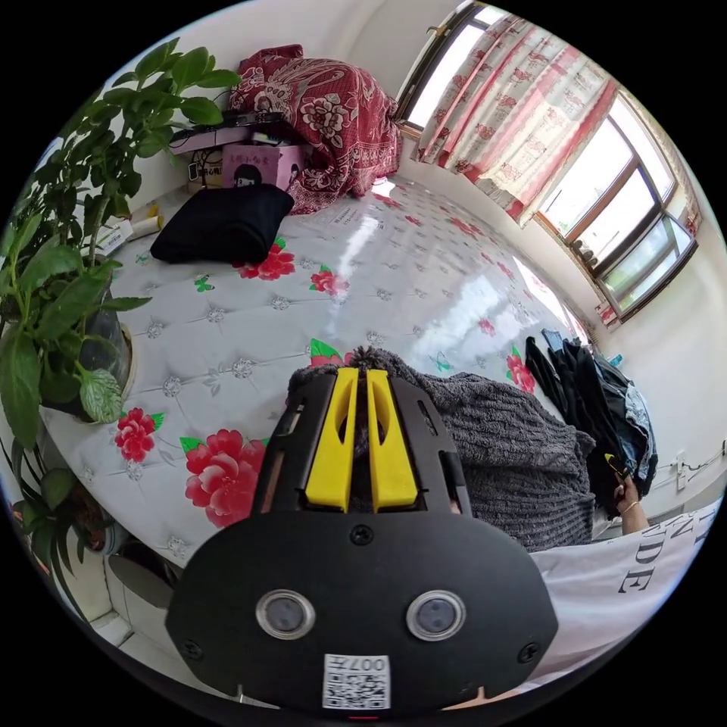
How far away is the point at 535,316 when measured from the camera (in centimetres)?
79.0

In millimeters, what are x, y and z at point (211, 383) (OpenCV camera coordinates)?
(-209, 19, 240)

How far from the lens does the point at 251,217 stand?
0.946ft

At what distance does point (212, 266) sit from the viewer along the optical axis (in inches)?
12.50

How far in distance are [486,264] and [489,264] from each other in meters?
0.035

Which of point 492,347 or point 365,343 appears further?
point 492,347

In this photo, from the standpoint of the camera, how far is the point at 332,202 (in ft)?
1.903

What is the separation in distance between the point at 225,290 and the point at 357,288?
0.256 meters

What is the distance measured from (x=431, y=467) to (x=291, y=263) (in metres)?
0.442

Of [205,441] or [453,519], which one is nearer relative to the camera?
[453,519]

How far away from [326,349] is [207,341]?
18.5 centimetres

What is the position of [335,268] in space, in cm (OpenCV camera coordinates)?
(-6.9, -21.6, 42.6)

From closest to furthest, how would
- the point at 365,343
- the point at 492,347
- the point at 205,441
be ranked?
the point at 205,441 → the point at 365,343 → the point at 492,347

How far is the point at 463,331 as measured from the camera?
1.606 feet

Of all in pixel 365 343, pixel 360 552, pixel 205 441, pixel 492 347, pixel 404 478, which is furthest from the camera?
pixel 492 347

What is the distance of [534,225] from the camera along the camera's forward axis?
1037mm

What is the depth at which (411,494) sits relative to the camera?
0.061 m

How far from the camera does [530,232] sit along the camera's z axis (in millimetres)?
1094

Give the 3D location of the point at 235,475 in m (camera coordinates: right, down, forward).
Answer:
(-0.155, 0.125, 0.202)

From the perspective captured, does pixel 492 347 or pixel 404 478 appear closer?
pixel 404 478

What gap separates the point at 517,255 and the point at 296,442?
1832 millimetres

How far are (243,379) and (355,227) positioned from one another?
54.0 cm

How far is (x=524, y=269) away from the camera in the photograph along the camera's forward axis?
1134 mm
